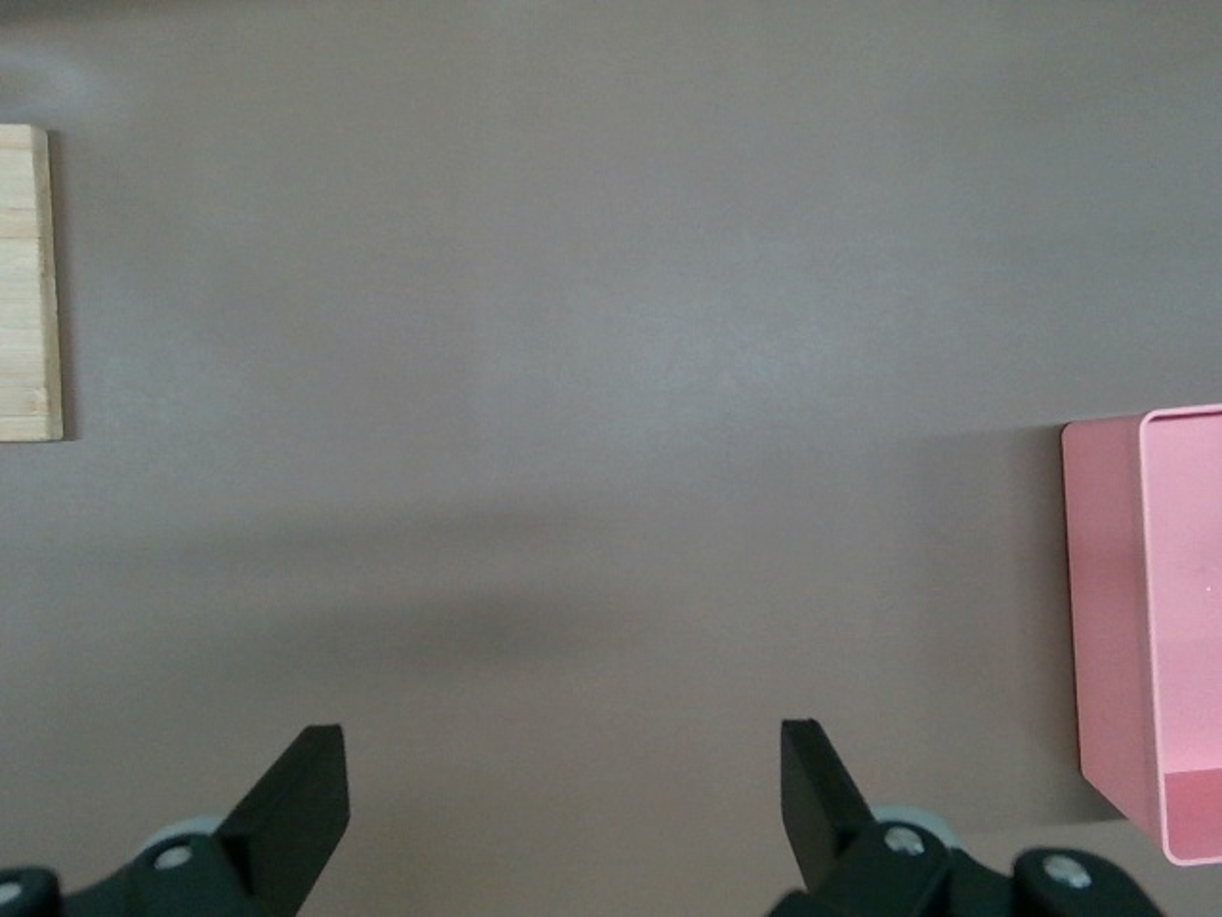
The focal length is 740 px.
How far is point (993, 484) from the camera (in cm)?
59.7
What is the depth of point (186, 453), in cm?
58.2
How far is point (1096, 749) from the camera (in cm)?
57.6
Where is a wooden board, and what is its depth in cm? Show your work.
Pixel: (31, 415)
Edge pixels: (31, 127), (31, 440)
Size in the image = 440 - 127 = 313 px
Actual size ≈ 23.8 cm
Distance = focal length * actual size / size in the image = 740 * 23.8 / 313 = 56.3 cm
